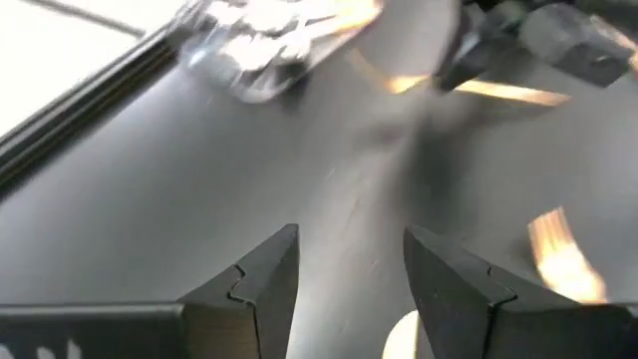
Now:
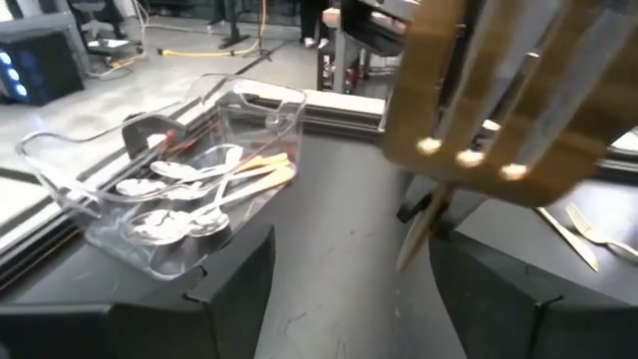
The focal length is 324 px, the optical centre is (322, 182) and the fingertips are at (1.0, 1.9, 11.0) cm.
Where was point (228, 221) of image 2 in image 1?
[308, 56]
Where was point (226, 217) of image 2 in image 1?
[308, 51]
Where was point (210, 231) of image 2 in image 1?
[291, 63]
